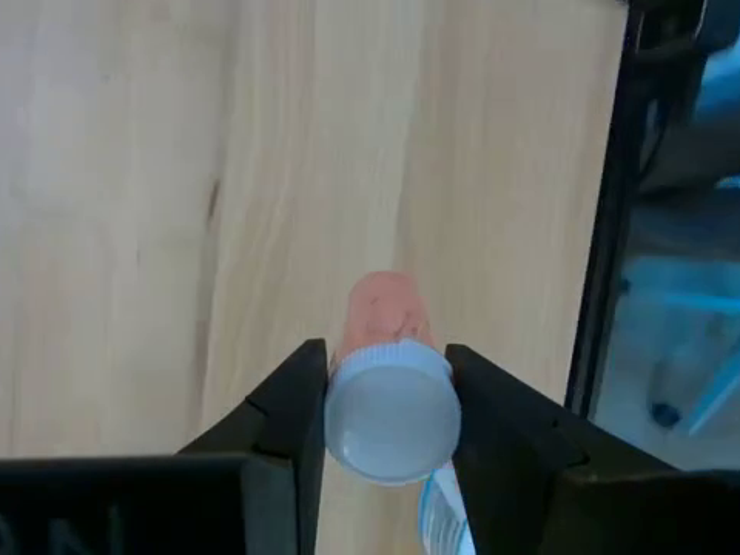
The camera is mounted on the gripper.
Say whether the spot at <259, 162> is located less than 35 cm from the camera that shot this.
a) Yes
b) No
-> a
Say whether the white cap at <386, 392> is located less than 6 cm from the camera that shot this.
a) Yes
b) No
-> b
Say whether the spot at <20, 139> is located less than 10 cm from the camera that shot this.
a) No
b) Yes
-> a
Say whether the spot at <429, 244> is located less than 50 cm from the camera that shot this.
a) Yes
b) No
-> a
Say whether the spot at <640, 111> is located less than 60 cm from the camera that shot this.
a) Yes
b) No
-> a
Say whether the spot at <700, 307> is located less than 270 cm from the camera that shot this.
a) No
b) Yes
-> b
